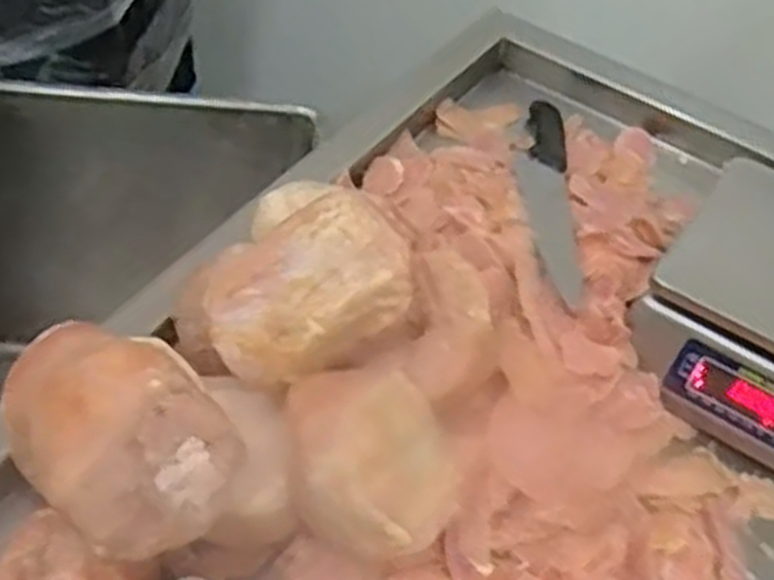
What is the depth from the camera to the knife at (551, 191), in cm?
90.0
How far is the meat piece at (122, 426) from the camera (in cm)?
60.6
